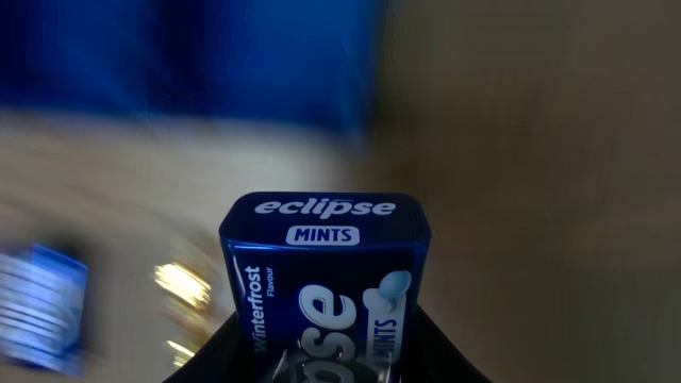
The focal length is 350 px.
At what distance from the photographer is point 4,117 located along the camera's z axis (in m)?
0.142

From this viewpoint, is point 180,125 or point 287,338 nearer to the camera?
point 287,338

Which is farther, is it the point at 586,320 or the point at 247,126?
the point at 586,320

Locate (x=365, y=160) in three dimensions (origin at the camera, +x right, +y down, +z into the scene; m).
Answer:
(0.010, -0.015, 0.146)

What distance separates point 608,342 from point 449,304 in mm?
84

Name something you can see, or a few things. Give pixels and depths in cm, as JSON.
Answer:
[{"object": "mint tin", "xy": [324, 278], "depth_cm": 5.8}]

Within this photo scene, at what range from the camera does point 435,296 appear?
164 mm

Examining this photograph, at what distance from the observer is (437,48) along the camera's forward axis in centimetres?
13.1

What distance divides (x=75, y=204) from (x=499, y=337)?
213 mm

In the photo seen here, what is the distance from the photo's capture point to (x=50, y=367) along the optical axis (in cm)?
18.1

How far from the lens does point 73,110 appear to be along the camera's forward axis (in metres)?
0.134

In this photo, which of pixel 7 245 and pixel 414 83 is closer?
pixel 414 83

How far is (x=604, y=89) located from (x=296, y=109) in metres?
0.121

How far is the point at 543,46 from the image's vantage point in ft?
0.429

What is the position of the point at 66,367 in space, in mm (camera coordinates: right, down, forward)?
(-144, 90, 180)

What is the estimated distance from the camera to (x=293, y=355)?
0.066 metres

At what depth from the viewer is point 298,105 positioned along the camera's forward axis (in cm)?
13.2

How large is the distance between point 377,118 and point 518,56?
0.058 meters
